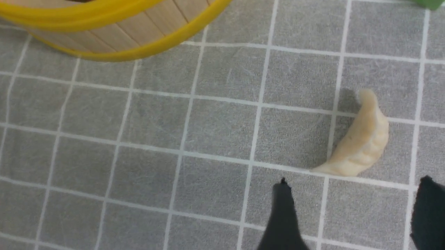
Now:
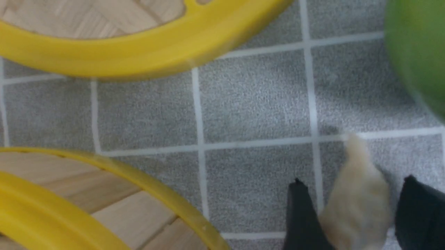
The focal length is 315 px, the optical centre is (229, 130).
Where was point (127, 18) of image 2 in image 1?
out of view
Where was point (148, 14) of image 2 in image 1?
out of view
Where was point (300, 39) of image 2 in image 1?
out of view
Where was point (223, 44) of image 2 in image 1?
out of view
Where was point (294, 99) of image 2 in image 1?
out of view
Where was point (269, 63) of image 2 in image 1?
out of view
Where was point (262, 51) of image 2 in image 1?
out of view
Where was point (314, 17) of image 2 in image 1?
out of view
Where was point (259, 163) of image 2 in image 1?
out of view
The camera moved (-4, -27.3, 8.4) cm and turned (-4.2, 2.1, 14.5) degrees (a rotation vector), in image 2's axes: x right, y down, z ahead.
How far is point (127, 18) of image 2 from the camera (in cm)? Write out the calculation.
In image 1: out of view, so can't triangulate
Depth by eye ≈ 12.2 cm
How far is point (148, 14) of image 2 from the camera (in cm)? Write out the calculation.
In image 1: out of view, so can't triangulate
Depth by eye ≈ 12.2 cm
